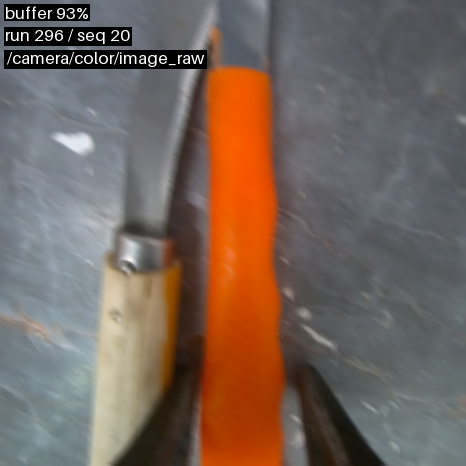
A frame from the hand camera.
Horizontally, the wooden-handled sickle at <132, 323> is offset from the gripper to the left.
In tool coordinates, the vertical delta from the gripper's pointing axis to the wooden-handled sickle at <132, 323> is 1.4 inches up.
